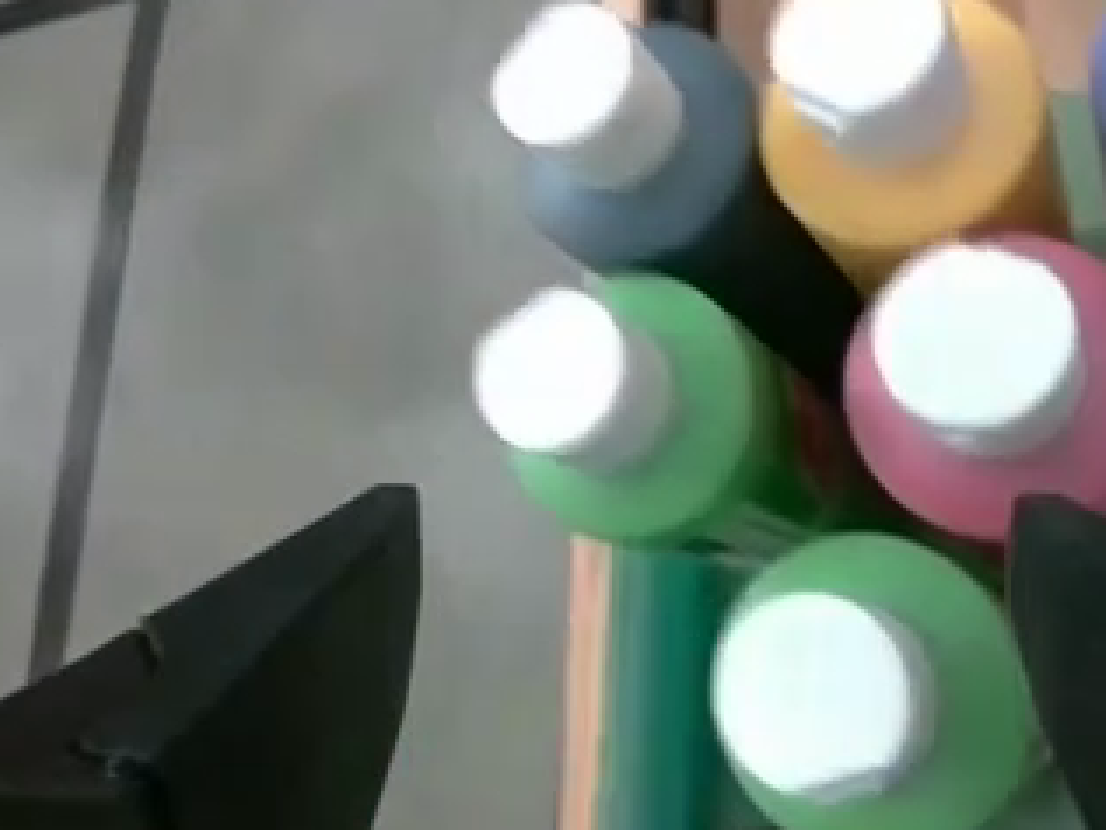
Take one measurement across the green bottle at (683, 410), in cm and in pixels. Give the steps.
Physical size ≈ 4.5 cm
Endpoints: (574, 527), (751, 338)
Apparent size = √((751 − 574)² + (527 − 338)²) = 259 px
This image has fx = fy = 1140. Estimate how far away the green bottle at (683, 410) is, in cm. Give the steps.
Distance from the camera = focal length × physical size / apparent size = 1140 × 4.5 / 259 = 19.8 cm
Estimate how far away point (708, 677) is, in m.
0.310
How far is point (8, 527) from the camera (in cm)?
170.5
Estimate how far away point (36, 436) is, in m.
1.727
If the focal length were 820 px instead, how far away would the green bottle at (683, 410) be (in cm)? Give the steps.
Distance from the camera = focal length × physical size / apparent size = 820 × 4.5 / 259 = 14.2 cm
